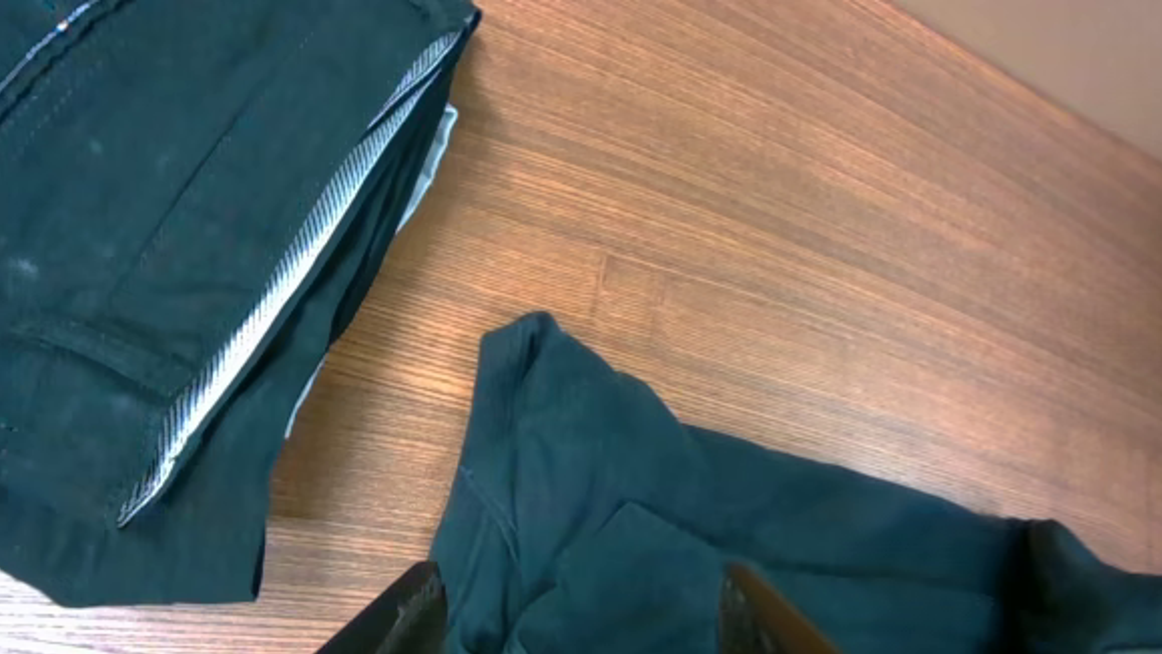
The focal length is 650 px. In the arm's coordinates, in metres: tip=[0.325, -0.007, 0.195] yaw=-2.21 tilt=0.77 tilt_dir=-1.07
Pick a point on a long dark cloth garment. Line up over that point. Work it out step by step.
Long dark cloth garment: pixel (187, 137)
Where the gripper would land: (403, 540)
Offset right in the picture ≈ -0.088 m
Offset up in the picture ≈ 0.132 m
Picture right, in the arm's axes = (cos(yaw), sin(yaw)) = (cos(-2.21), sin(-2.21)) = (-0.597, -0.803)
Picture up, in the arm's axes = (-sin(yaw), cos(yaw)) = (0.803, -0.597)
Move = offset right · picture right + offset up · picture up = -0.088 · (-0.597, -0.803) + 0.132 · (0.803, -0.597) = (0.159, -0.008) m
New position = tip + move = (0.325, -0.007) + (0.159, -0.008) = (0.484, -0.015) m
Distance to move = √(0.159² + (-0.008)²) = 0.159 m
Lined up before moving (within 0.02 m)? 0.159 ≥ 0.02, so no
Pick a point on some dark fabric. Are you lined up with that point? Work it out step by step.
Dark fabric: pixel (611, 500)
Where the gripper would land: (403, 540)
Offset right in the picture ≈ 0.098 m
Offset up in the picture ≈ 0.019 m
Picture right, in the arm's axes = (cos(yaw), sin(yaw)) = (cos(-2.21), sin(-2.21)) = (-0.597, -0.803)
Picture up, in the arm's axes = (-sin(yaw), cos(yaw)) = (0.803, -0.597)
Move = offset right · picture right + offset up · picture up = 0.098 · (-0.597, -0.803) + 0.019 · (0.803, -0.597) = (-0.043, -0.090) m
New position = tip + move = (0.325, -0.007) + (-0.043, -0.090) = (0.282, -0.097) m
Distance to move = √((-0.043)² + (-0.090)²) = 0.100 m
Lined up (within 0.02 m)? 0.100 ≥ 0.02, so no
